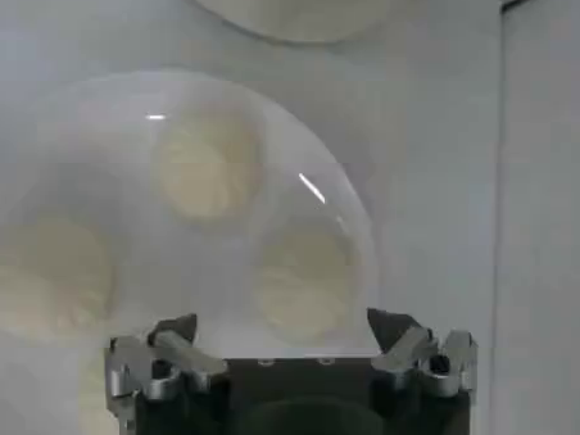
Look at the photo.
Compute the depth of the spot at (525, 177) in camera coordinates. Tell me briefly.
Around 44.4 cm.
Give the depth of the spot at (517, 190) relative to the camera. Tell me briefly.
I'd say 43.9 cm.
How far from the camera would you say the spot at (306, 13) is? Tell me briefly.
Close to 37.8 cm.
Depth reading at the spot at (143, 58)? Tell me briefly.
33.0 cm.
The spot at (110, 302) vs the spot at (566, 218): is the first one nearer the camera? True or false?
true
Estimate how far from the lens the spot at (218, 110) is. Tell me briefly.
Its depth is about 32.2 cm.
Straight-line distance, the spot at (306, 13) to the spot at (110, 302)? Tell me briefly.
That's roughly 29.5 cm.
